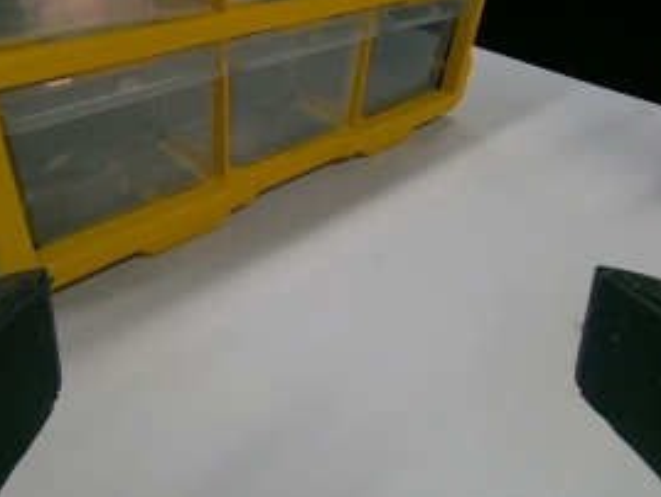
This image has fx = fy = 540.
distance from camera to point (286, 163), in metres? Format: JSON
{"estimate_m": 0.344}

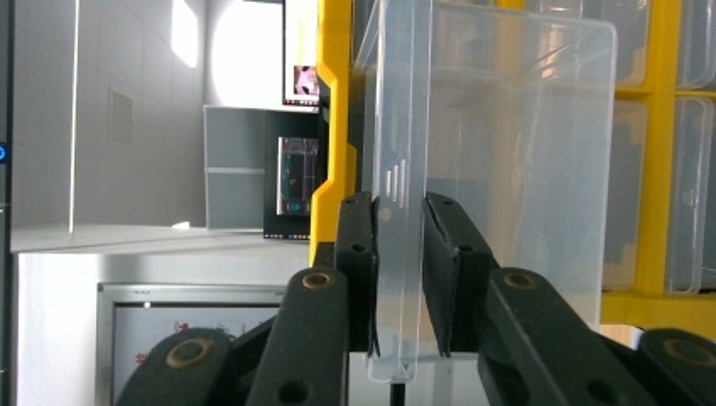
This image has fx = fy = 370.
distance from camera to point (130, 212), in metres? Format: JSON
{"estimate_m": 2.796}

